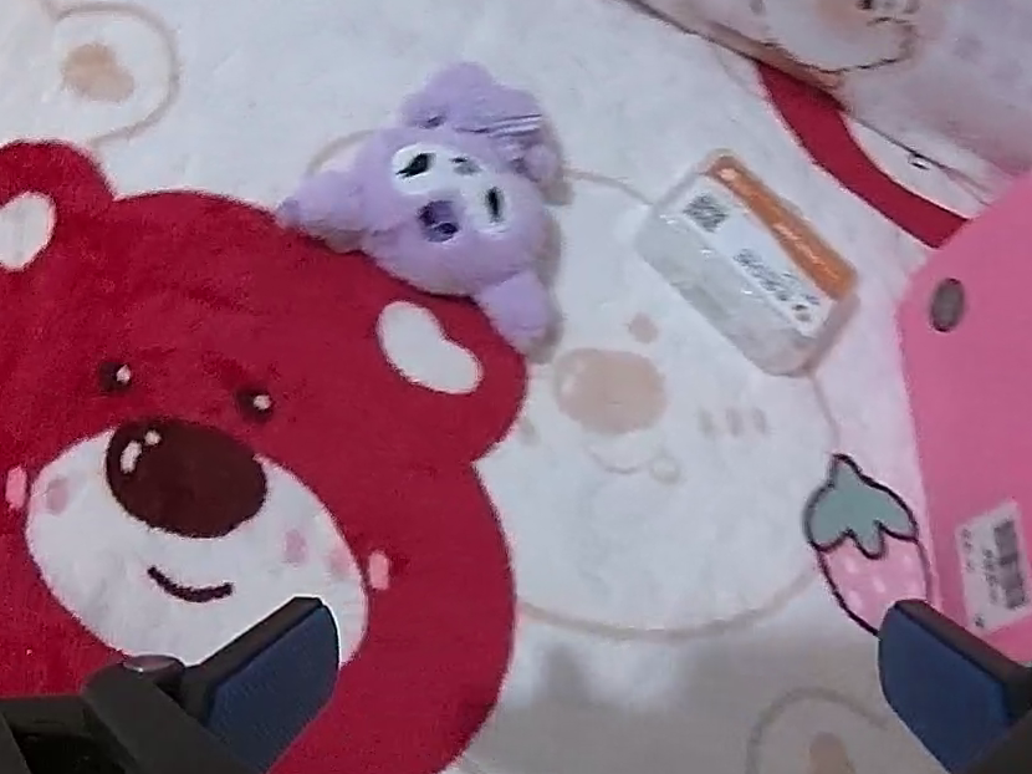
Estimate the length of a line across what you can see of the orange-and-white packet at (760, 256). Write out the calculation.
True size ≈ 6.4 cm
Edge pixels: (704, 319), (799, 214)
Size in the image = √((799 − 704)² + (319 − 214)²) = 142 px
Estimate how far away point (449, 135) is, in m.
0.339
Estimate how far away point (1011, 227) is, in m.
0.377
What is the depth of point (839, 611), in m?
0.364
